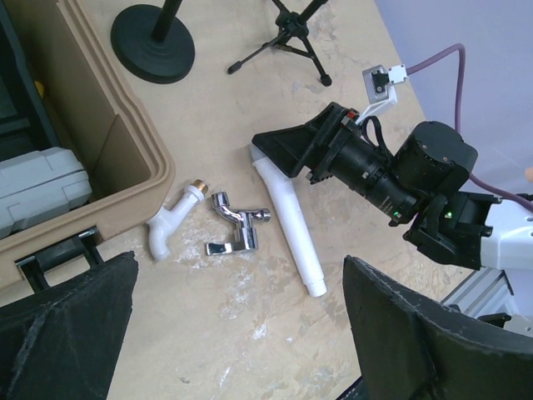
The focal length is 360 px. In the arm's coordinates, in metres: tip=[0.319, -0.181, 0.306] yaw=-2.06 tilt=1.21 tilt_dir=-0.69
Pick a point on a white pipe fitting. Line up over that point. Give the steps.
White pipe fitting: at (166, 220)
Going straight down, the gripper lands at: (124, 298)
Offset right in the image ~ 0.033 m
Offset up in the image ~ 0.088 m
Image right, in the arm's axes = (cos(yaw), sin(yaw)) = (cos(-2.06), sin(-2.06)) = (-0.470, -0.883)
Image up, in the arm's axes = (-sin(yaw), cos(yaw)) = (0.883, -0.470)
Move = offset right * image right + offset up * image up = 0.033 * (-0.470, -0.883) + 0.088 * (0.883, -0.470) = (0.062, -0.070) m
New position = tip + move = (0.319, -0.181) + (0.062, -0.070) = (0.381, -0.251) m
Length of the move = sqrt(0.062**2 + (-0.070)**2) = 0.094 m
Already lined up (within 0.02 m)? 0.094 >= 0.02, so no
